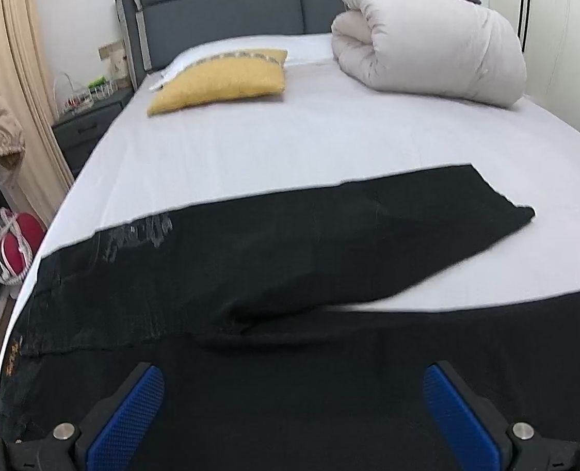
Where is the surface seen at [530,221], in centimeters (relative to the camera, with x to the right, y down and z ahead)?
(38.3, -3.5, 40.6)

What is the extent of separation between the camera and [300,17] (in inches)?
62.85

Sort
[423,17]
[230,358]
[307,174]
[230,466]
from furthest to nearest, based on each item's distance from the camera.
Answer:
[423,17], [307,174], [230,358], [230,466]

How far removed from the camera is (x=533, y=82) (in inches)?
60.16

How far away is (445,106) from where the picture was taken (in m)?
0.803

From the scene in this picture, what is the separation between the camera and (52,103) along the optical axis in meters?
1.417

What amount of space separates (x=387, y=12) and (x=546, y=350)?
96.0 centimetres

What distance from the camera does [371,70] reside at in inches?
34.91

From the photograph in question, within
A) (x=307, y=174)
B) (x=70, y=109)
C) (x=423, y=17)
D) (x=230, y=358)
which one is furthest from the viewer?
(x=70, y=109)

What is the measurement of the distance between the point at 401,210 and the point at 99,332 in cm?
40.6

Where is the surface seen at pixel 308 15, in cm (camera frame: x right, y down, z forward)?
(10.8, -133.4, 159.4)

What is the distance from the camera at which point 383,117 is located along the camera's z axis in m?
0.721

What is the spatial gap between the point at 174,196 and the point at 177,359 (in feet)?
1.033

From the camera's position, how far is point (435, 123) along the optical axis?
700 millimetres

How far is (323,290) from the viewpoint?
1.053ft

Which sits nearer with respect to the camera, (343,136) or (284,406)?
(284,406)

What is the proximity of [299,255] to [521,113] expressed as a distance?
41.79 inches

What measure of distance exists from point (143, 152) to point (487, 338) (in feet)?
2.417

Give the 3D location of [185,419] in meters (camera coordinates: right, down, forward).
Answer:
(-0.087, 0.148, 0.221)

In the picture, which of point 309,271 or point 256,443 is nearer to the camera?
point 256,443

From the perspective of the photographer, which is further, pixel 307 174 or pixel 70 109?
pixel 70 109

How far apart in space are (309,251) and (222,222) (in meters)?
0.130

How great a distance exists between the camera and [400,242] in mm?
371
